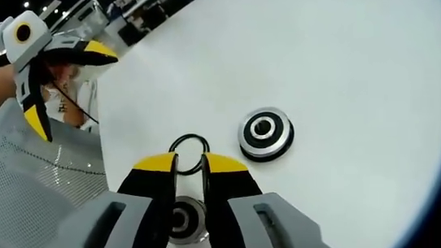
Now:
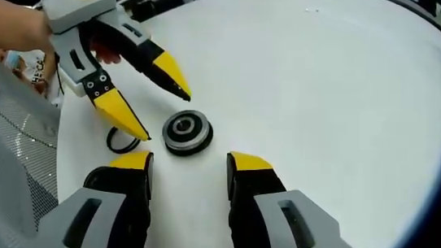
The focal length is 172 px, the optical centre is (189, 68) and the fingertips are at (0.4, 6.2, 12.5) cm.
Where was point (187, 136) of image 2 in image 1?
[268, 140]
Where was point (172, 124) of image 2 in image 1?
[249, 125]
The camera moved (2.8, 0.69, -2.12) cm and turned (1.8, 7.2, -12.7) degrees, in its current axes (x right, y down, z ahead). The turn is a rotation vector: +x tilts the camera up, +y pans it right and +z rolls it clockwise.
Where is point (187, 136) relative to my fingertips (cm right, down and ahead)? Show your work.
Same point in image 1: (268, 140)
Lens distortion: too large to triangulate
Depth by eye ≈ 13.4 cm
Right of the camera ≈ -0.2 cm
Down from the camera ≈ 5.6 cm
Offset = (right, down, depth) − fingertips = (-0.2, 5.6, 13.4) − (0.4, 6.2, 12.5) = (-0.6, -0.6, 0.9) cm
Is that point where the fingertips would close? maybe
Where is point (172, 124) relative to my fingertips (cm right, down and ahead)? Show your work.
Same point in image 1: (249, 125)
Lens distortion: too large to triangulate
Depth by eye ≈ 14.8 cm
Right of the camera ≈ -1.6 cm
Down from the camera ≈ 5.0 cm
Offset = (right, down, depth) − fingertips = (-1.6, 5.0, 14.8) − (0.4, 6.2, 12.5) = (-2.0, -1.2, 2.3) cm
Is that point where the fingertips would close? no
